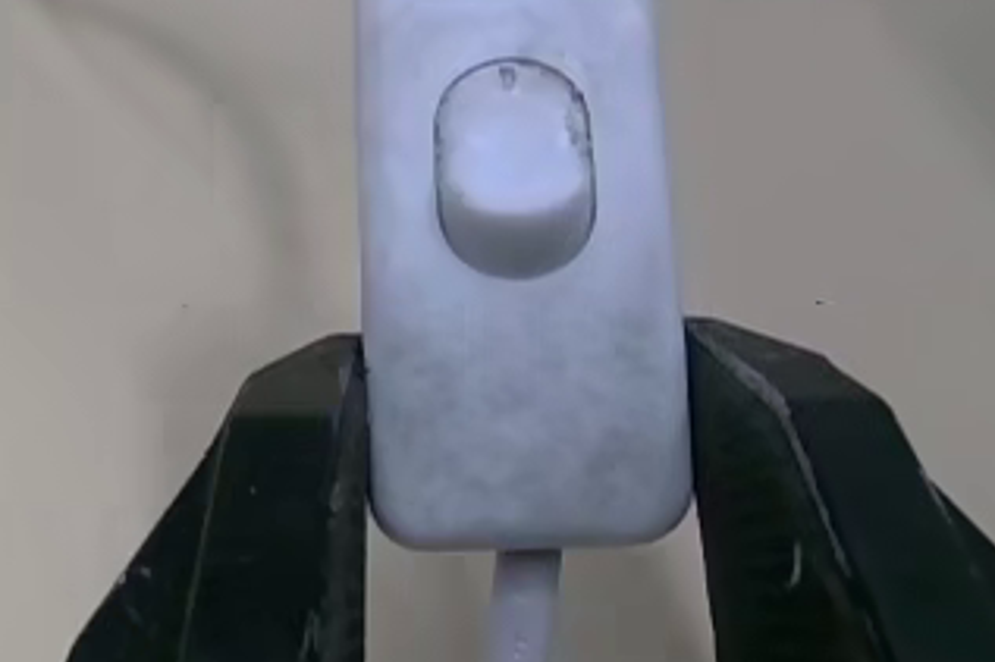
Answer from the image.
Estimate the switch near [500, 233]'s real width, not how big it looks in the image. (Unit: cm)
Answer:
1.2 centimeters
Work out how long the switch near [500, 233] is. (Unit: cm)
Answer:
1.7 centimeters
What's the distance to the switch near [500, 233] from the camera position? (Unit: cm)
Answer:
9.1 centimeters
